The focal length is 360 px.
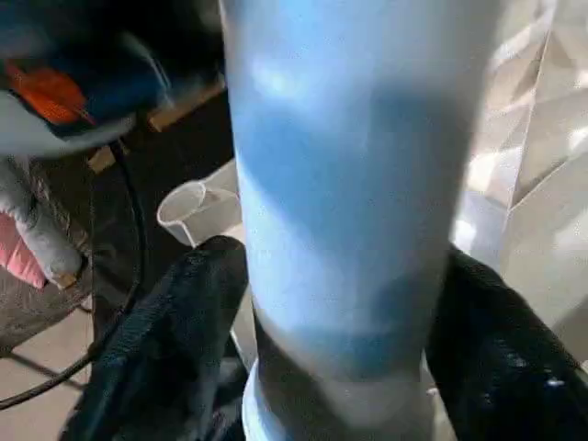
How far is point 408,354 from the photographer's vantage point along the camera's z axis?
0.082 meters

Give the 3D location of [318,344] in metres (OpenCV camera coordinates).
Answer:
(0.005, 0.026, 0.078)

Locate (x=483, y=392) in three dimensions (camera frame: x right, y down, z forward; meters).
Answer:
(0.036, 0.032, 0.068)

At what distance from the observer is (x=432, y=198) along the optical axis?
67 mm

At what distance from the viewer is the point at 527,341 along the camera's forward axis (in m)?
0.064

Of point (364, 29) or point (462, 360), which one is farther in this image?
point (462, 360)

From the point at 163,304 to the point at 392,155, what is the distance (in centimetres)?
5.2

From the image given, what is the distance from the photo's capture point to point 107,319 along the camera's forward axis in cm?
32.7

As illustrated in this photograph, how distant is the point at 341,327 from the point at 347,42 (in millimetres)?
53

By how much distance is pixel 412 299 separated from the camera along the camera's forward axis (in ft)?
0.249

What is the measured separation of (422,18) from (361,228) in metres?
0.034

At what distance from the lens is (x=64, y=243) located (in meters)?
0.945

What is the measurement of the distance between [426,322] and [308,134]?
0.052 metres

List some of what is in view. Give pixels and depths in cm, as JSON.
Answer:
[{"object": "leg", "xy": [358, 184], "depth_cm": 6.2}]

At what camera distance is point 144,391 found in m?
0.060

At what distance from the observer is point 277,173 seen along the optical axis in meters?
0.065
